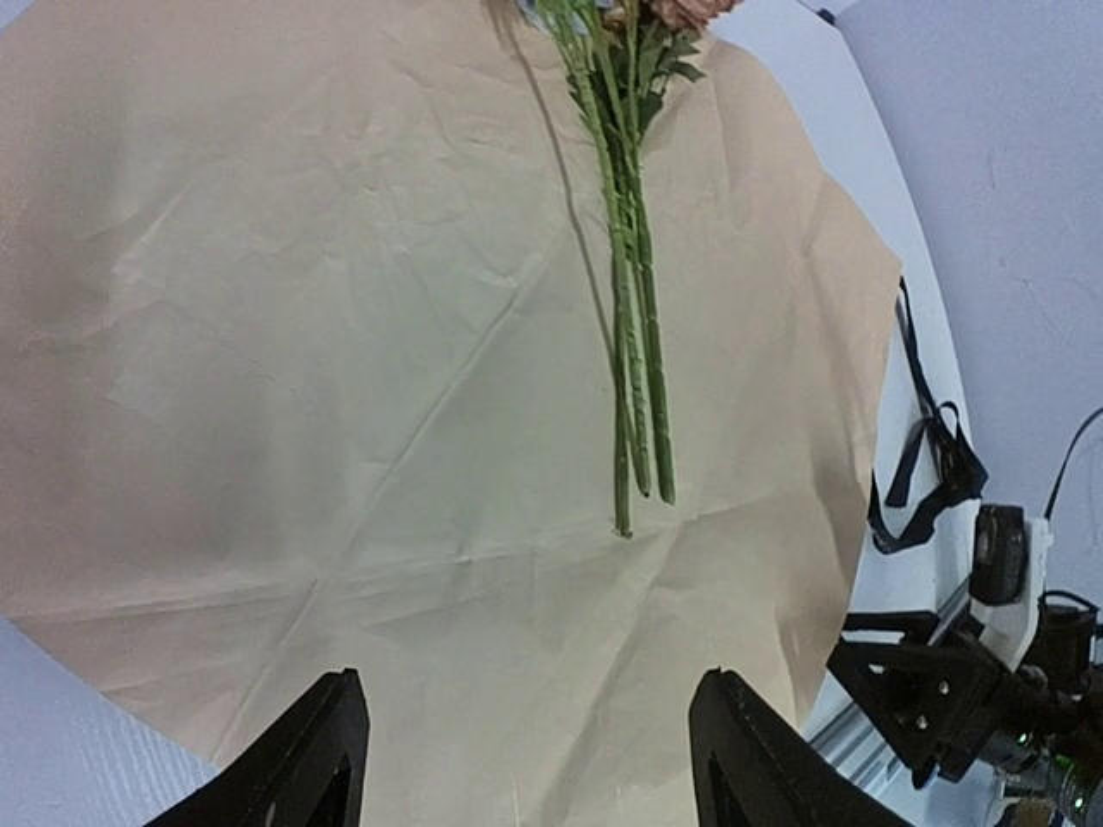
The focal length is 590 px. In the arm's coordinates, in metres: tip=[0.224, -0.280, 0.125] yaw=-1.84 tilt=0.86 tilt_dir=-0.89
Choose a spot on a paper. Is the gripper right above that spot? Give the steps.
Paper: at (307, 400)
Spot straight below the gripper: (346, 611)
Error right in the picture ~ -0.018 m
Error up in the picture ~ 0.075 m
Picture right, in the arm's axes = (cos(yaw), sin(yaw)) = (cos(-1.84), sin(-1.84)) = (-0.266, -0.964)
Picture up, in the arm's axes = (-sin(yaw), cos(yaw)) = (0.964, -0.266)
Move = error right * picture right + error up * picture up = -0.018 * (-0.266, -0.964) + 0.075 * (0.964, -0.266) = (0.077, -0.003) m
Goal = tip + move = (0.224, -0.280) + (0.077, -0.003) = (0.301, -0.283) m
Distance to move = sqrt(0.077**2 + (-0.003)**2) = 0.077 m
Lined up (within 0.02 m)? 0.077 >= 0.02, so no
